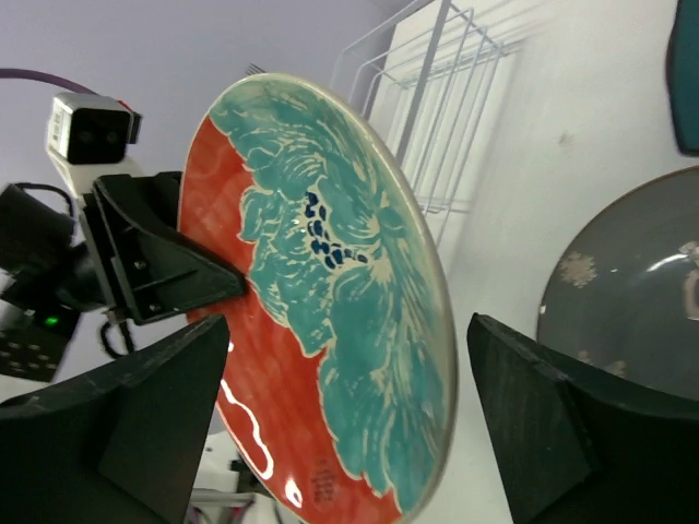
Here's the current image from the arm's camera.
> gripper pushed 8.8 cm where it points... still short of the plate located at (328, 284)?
No
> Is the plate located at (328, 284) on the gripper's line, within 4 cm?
Yes
